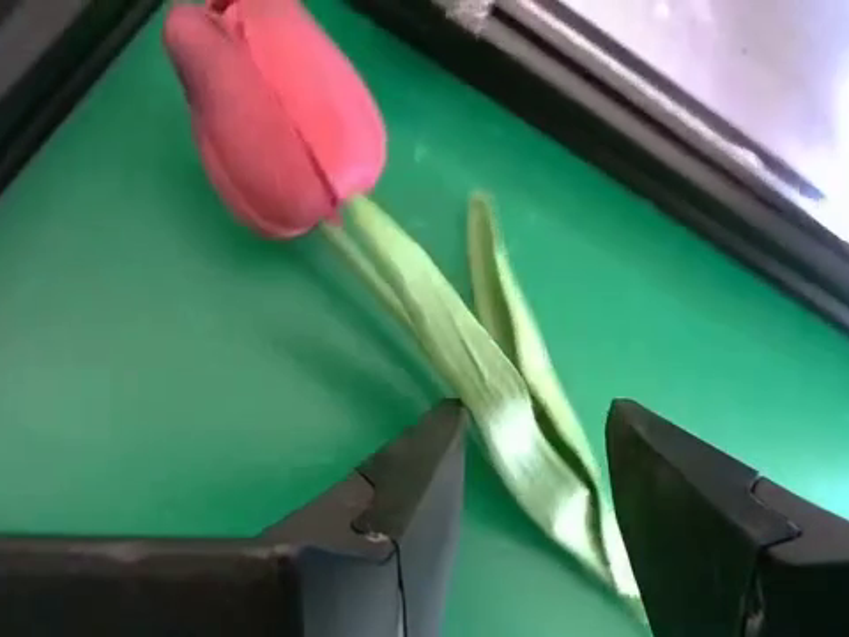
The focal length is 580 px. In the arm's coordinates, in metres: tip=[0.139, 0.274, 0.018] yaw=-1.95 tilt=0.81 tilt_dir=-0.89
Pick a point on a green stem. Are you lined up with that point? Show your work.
Green stem: at (460, 345)
Spot straight below the gripper: (436, 447)
Error right in the image ≈ 0.001 m
Error up in the image ≈ 0.023 m
Image right, in the arm's axes = (cos(yaw), sin(yaw)) = (cos(-1.95), sin(-1.95)) = (-0.370, -0.929)
Image up, in the arm's axes = (-sin(yaw), cos(yaw)) = (0.929, -0.370)
Move = error right × image right + error up × image up = 0.001 × (-0.370, -0.929) + 0.023 × (0.929, -0.370) = (0.021, -0.009) m
Target = tip + move = (0.139, 0.274) + (0.021, -0.009) = (0.160, 0.265) m
Length of the move = √(0.021² + (-0.009)²) = 0.023 m
Lined up (within 0.02 m)? 0.023 ≥ 0.02, so no
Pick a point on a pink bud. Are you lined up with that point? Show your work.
Pink bud: at (276, 115)
Spot straight below the gripper: (436, 447)
Error right in the image ≈ -0.050 m
Error up in the image ≈ 0.060 m
Image right, in the arm's axes = (cos(yaw), sin(yaw)) = (cos(-1.95), sin(-1.95)) = (-0.370, -0.929)
Image up, in the arm's axes = (-sin(yaw), cos(yaw)) = (0.929, -0.370)
Move = error right × image right + error up × image up = -0.050 × (-0.370, -0.929) + 0.060 × (0.929, -0.370) = (0.074, 0.024) m
Target = tip + move = (0.139, 0.274) + (0.074, 0.024) = (0.213, 0.298) m
Length of the move = √(0.074² + 0.024²) = 0.078 m
Lined up (within 0.02 m)? 0.078 ≥ 0.02, so no
